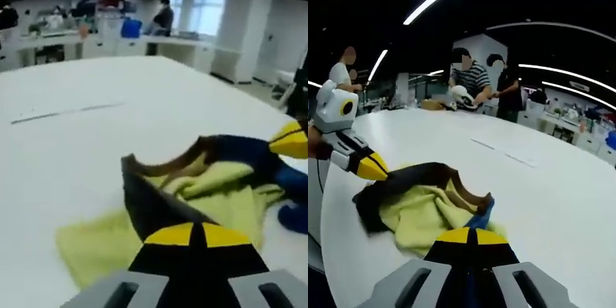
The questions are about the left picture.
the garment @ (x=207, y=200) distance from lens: 0.224 meters
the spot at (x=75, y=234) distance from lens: 0.175 meters
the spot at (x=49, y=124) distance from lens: 0.365 meters
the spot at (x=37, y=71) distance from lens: 0.705 meters
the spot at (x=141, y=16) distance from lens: 4.542 meters
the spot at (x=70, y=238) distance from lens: 0.171 meters
